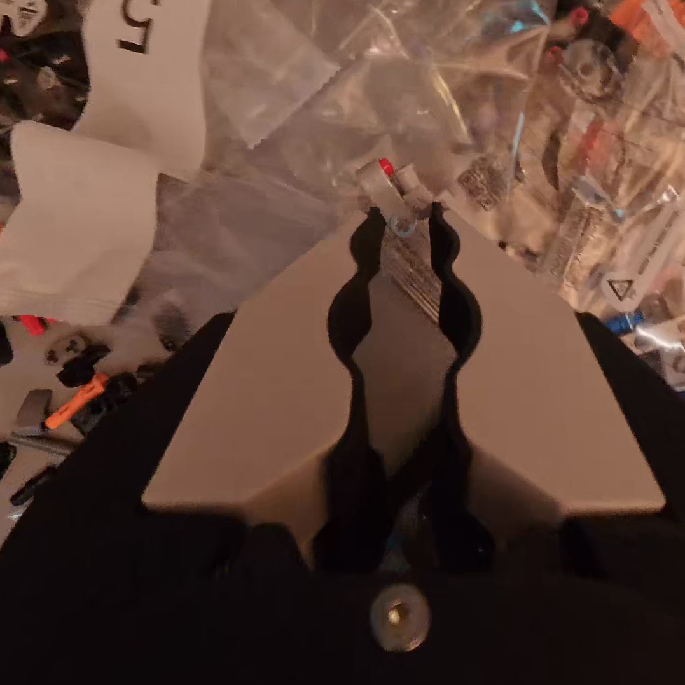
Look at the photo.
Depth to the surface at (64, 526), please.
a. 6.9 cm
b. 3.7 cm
a
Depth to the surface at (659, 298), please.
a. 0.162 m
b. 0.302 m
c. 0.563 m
a
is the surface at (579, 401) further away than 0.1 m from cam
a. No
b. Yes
a
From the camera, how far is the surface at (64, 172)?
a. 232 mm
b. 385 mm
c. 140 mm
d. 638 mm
c
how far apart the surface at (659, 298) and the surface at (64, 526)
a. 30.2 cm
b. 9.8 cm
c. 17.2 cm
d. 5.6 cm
c
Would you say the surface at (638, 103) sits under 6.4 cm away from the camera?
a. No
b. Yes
a
